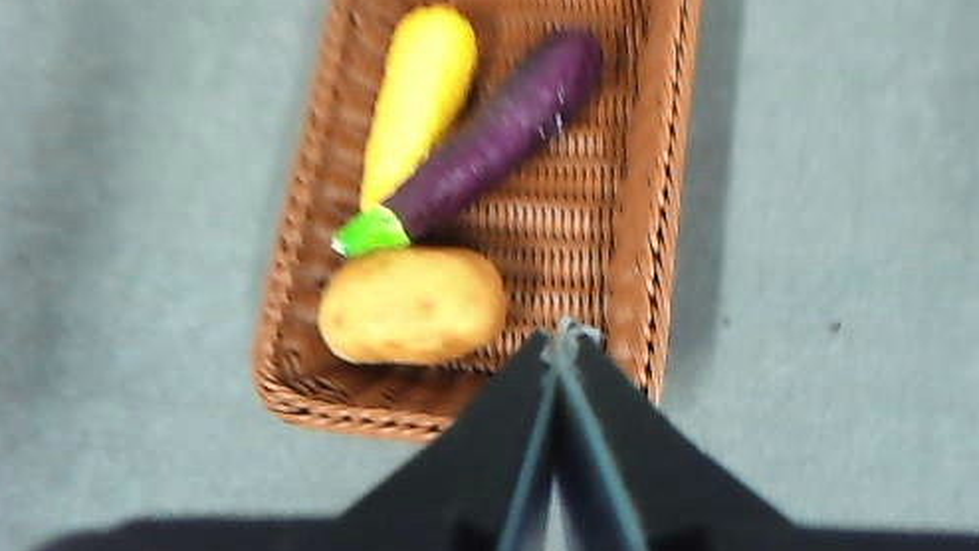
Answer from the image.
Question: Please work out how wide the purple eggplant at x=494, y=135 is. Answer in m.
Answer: About 0.033 m

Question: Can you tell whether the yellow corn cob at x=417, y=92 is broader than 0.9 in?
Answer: Yes

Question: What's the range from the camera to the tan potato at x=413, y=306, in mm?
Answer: About 409 mm

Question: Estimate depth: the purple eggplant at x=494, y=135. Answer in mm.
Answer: About 430 mm

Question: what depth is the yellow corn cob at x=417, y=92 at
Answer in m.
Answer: About 0.453 m

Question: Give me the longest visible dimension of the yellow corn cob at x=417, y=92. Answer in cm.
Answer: About 9.6 cm

